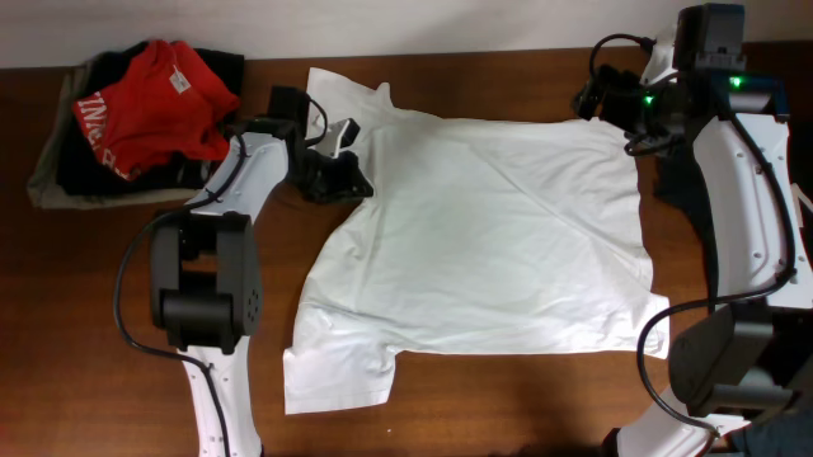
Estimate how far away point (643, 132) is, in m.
0.701
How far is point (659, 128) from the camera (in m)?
0.664
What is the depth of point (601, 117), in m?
0.703
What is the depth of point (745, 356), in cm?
44.9
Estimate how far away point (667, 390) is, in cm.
58.6
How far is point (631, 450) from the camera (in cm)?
66.0
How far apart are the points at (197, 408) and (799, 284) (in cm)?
57.3
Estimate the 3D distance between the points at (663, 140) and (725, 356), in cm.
34.8
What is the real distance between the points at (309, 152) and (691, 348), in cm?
54.8
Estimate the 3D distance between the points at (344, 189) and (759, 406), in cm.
56.3
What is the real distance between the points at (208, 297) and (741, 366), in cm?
46.5
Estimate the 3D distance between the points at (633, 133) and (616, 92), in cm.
5.7
